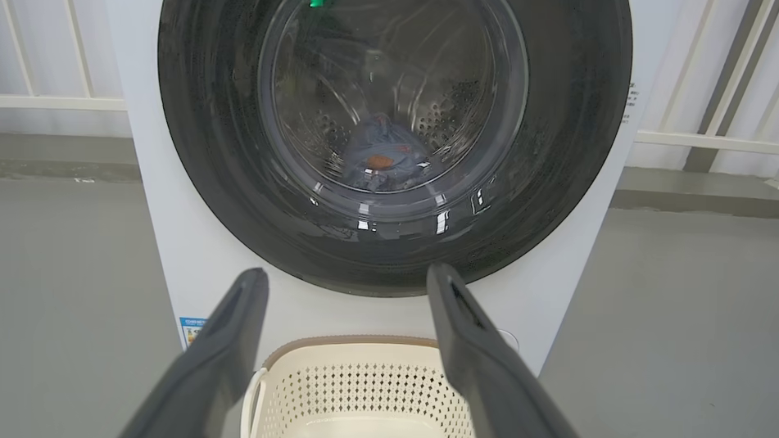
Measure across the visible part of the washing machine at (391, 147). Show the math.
Actual size ≈ 56.1 cm
Endpoints: (136, 147), (628, 147)
Size in pixels = 628 - 136 = 492 px
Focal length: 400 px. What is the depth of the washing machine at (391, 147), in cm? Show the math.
Depth = focal length * actual size / size in pixels = 400 * 56.1 / 492 = 45.6 cm
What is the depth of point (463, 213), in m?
0.48
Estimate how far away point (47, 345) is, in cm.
65.5
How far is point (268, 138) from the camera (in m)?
0.46
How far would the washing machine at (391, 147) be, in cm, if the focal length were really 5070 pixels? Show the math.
Depth = focal length * actual size / size in pixels = 5070 * 56.1 / 492 = 578.1 cm
